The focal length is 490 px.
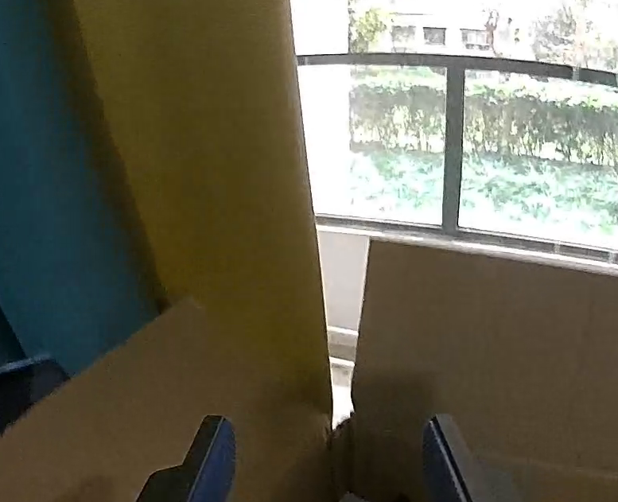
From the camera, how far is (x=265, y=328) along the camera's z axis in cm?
27.0

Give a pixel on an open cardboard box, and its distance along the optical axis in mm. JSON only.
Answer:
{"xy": [565, 382], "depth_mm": 238}

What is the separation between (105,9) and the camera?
182 millimetres

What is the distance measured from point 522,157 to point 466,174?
7.95 inches

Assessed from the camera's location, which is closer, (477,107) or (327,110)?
(477,107)

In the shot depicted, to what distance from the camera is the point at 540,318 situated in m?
0.246

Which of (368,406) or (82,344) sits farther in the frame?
(368,406)

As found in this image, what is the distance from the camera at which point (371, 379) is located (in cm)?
28.9

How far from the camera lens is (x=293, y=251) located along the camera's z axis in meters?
0.243

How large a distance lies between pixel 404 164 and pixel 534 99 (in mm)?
506

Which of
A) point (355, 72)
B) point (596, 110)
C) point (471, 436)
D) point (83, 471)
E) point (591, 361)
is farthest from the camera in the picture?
point (355, 72)

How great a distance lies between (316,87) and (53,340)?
1596 mm

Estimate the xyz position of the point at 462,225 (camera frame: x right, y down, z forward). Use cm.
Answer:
(53.8, -9.5, 167.0)

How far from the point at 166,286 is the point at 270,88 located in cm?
12.8

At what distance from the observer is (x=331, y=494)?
0.959ft

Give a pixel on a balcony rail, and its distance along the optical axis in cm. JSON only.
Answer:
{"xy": [557, 159], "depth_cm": 145.9}

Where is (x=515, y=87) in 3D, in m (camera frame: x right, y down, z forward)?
(0.659, -0.544, 1.430)

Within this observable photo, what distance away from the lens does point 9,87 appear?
17.5 centimetres

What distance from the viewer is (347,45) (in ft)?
5.296
